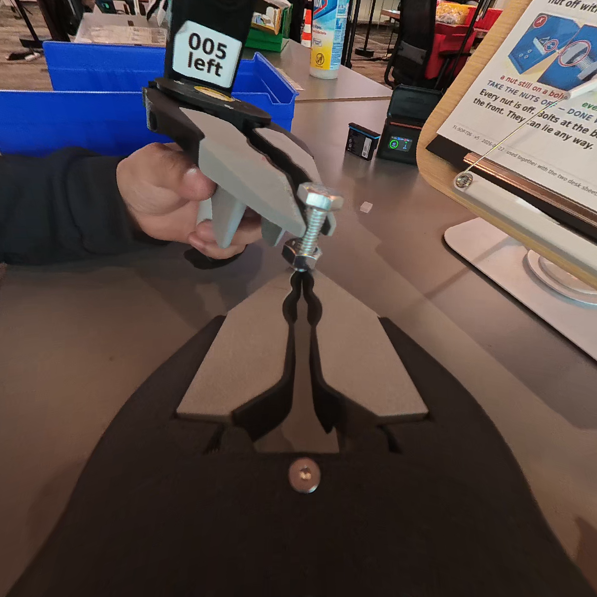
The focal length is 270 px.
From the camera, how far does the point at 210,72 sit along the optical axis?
0.590 ft

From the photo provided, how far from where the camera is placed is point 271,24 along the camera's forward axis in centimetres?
75.4

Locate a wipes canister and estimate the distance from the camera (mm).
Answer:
(329,26), 634 mm

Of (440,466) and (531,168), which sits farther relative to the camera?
(531,168)

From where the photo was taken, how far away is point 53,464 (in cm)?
15.5

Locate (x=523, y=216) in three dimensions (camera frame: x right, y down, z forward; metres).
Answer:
(0.158, -0.058, 0.181)

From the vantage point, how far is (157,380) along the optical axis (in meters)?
0.073

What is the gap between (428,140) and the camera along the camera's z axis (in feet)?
0.796

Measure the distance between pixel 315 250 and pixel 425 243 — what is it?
0.236 m

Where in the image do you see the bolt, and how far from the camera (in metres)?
[317, 198], 0.104 metres

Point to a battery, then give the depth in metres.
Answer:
[363,143], 0.415 metres

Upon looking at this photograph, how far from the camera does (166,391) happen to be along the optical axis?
71 mm

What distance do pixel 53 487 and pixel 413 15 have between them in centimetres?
290.9

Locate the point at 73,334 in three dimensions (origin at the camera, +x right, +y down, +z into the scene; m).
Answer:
(-0.168, 0.027, 0.204)

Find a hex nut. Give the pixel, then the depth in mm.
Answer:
(299, 259), 116 mm

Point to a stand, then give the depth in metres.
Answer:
(547, 225), 0.172 metres

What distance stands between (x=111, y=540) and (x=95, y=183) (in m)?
0.250

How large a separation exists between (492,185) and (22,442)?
0.350 metres

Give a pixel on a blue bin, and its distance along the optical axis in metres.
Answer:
(89, 112), 0.253 metres

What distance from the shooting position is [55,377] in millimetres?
184

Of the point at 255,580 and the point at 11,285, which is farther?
the point at 11,285

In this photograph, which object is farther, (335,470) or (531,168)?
(531,168)

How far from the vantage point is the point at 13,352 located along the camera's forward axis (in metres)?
0.194
